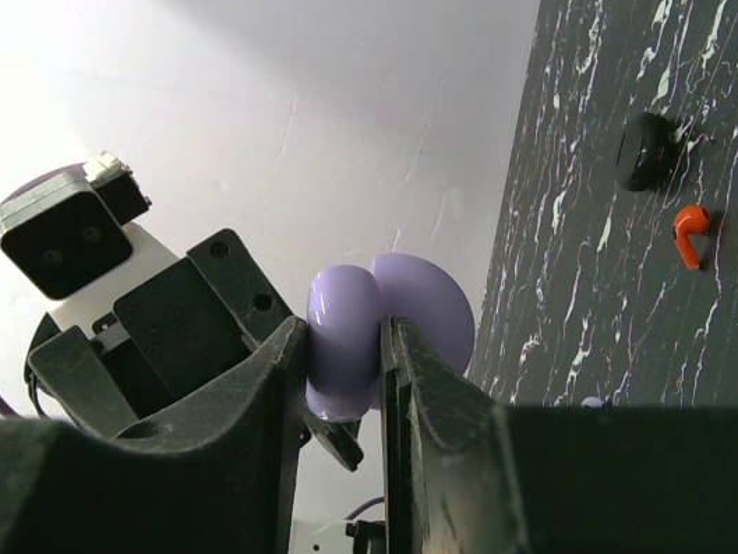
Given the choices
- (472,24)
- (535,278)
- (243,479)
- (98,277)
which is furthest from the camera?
(472,24)

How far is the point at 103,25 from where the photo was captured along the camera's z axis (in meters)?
0.766

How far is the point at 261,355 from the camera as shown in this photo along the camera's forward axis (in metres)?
0.111

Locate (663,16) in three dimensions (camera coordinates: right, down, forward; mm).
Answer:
(200, -177, 362)

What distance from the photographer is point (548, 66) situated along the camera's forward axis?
63.6cm

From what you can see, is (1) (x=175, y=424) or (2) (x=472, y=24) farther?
(2) (x=472, y=24)

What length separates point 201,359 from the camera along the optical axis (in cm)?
23.5

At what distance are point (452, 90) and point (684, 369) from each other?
591mm

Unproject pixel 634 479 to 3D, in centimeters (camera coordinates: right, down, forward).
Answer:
(1.5, 1.2, 3.2)

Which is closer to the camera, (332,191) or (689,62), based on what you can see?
(689,62)

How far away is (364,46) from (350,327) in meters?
0.714

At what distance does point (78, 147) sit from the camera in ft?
2.625

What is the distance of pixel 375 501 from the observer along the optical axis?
884 mm

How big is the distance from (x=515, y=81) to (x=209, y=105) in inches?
17.33

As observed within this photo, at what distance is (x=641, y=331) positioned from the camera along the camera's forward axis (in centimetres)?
33.0

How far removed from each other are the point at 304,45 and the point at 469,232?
358mm

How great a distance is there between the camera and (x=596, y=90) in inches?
18.36

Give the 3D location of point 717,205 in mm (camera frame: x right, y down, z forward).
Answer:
(176, -36, 271)

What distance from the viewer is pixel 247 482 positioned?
2.67 inches

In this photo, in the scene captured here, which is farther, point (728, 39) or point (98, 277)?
point (728, 39)

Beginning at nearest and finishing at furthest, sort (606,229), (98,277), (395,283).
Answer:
1. (395,283)
2. (98,277)
3. (606,229)

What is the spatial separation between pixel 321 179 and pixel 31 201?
597 millimetres

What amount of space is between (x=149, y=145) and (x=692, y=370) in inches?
29.60
